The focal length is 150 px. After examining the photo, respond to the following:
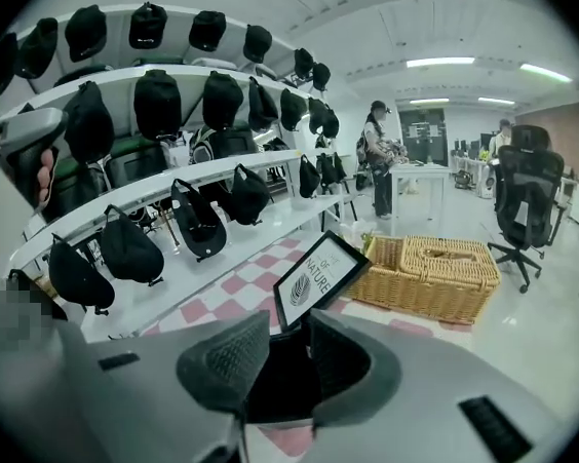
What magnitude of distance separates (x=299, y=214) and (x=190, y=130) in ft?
3.429

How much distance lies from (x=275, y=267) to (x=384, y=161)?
205.5 centimetres

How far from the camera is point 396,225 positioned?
181.8 cm

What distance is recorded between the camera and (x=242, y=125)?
73.2cm

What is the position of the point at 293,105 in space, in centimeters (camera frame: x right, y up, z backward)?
(2.1, 68.9, -71.1)

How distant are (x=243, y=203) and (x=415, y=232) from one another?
6.413 ft

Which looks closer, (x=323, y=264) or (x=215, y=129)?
(x=323, y=264)

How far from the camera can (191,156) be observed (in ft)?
2.399

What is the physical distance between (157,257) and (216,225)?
223mm

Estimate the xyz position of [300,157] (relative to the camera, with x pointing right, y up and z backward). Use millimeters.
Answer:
(67, 456, -902)

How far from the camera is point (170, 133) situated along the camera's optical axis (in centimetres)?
39.4

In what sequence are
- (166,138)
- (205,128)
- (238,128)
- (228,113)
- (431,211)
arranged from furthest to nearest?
(431,211), (238,128), (205,128), (228,113), (166,138)

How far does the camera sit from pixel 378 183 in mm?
1913

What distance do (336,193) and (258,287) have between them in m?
1.295

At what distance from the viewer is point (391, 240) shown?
0.316 metres

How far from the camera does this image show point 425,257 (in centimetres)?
22.0

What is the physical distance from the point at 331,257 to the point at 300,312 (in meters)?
0.121

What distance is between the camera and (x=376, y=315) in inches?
9.68

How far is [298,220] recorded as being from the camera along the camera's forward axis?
38.38 inches

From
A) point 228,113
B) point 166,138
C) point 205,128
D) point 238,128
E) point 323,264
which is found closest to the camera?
point 323,264

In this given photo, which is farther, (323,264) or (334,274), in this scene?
(323,264)

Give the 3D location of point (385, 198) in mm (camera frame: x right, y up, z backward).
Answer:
(1345, 467, -1955)

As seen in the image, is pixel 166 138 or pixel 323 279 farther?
pixel 166 138
